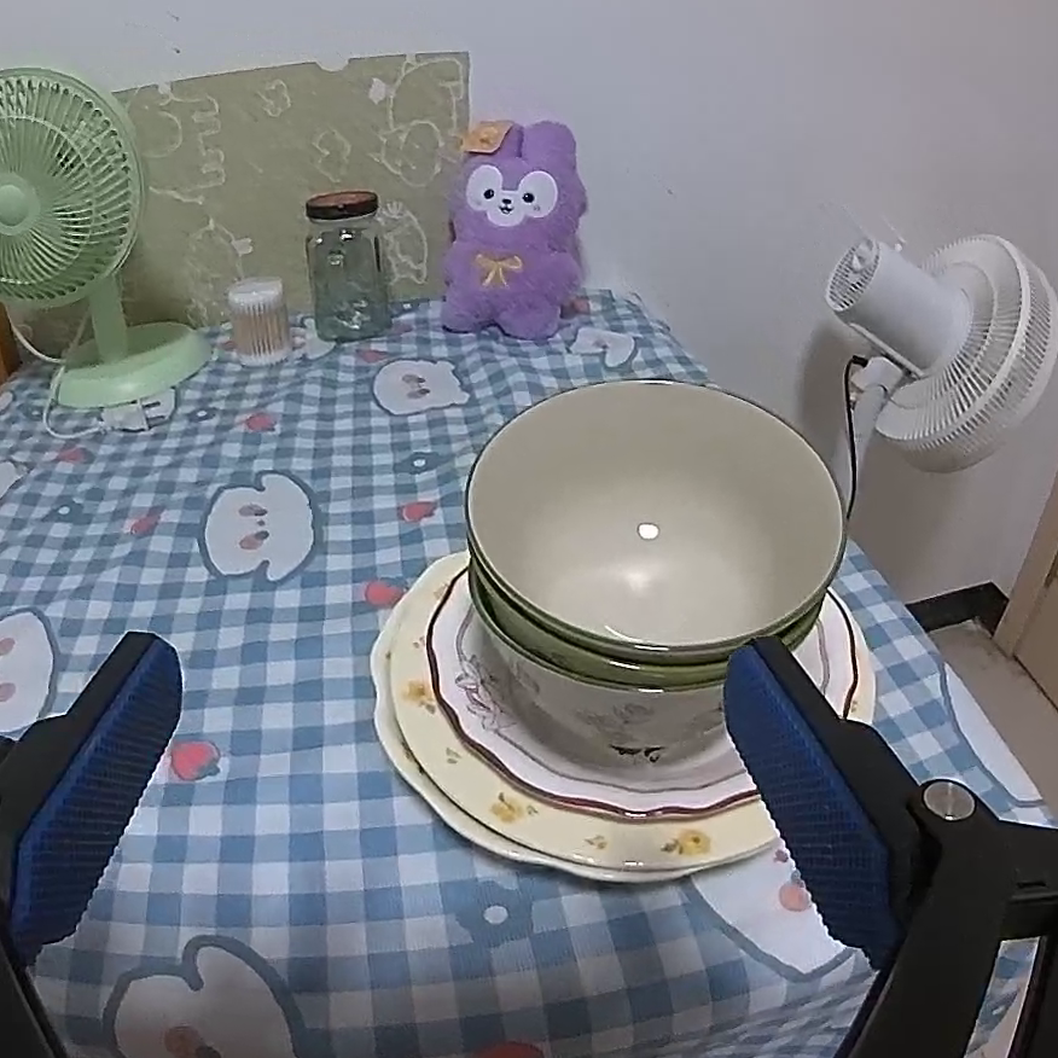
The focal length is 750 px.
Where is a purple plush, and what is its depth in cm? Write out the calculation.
Position in the image: (515, 244)
Edge pixels: (449, 226), (579, 232)
Size in pixels = √((579 − 449)² + (232 − 226)²) = 130 px
True size ≈ 12.8 cm
Distance = focal length × true size / size in pixels = 750 × 12.8 / 130 = 73.8 cm
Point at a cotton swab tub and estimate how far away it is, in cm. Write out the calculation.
Position in the image: (261, 319)
Edge pixels: (255, 278), (265, 362)
Size in pixels = √((265 − 255)² + (362 − 278)²) = 85 px
True size ≈ 8.1 cm
Distance = focal length × true size / size in pixels = 750 × 8.1 / 85 = 71.5 cm
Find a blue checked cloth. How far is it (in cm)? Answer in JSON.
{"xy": [274, 819], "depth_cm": 27.3}
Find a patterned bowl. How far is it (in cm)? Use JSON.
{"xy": [576, 705], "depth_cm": 21.9}
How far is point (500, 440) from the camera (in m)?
0.266
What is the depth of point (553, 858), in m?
0.218
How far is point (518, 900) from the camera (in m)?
0.237
